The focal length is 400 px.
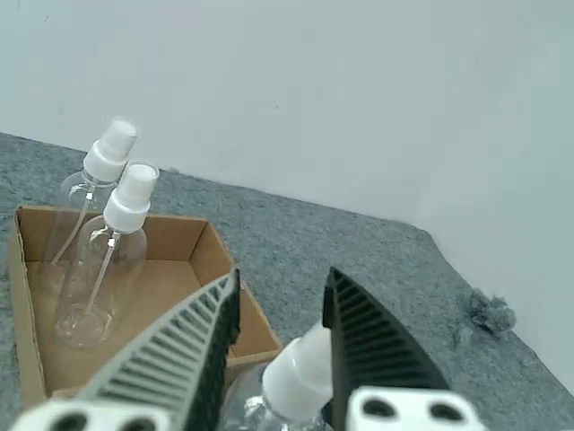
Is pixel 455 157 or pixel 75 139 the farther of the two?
pixel 455 157

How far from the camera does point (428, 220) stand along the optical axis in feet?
2.70

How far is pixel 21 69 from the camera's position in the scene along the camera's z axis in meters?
0.40

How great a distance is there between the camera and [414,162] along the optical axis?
73.2 cm

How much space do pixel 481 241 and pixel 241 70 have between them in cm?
51.5

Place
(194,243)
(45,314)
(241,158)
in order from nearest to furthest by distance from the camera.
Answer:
(45,314), (194,243), (241,158)

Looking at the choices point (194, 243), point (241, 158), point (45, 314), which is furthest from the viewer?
point (241, 158)

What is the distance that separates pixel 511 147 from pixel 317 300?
46.5 cm

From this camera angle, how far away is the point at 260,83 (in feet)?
1.68

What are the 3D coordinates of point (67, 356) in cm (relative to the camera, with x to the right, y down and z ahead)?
(-14.6, 9.2, 27.2)

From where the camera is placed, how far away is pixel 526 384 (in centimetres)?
54.4

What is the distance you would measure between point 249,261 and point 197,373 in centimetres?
37.8

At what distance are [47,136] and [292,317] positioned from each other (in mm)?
334

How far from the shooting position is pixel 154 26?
16.70 inches

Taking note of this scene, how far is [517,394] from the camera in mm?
511

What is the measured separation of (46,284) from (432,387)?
0.31m

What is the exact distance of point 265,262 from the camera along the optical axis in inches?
18.80

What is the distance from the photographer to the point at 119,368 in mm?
85

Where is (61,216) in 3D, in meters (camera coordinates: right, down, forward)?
(-0.152, -0.001, 0.276)

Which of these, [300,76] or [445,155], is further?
[445,155]

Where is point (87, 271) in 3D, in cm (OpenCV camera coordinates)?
(-12.0, 3.2, 24.6)

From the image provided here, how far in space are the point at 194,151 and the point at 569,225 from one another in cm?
56.2

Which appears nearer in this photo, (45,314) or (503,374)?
(45,314)
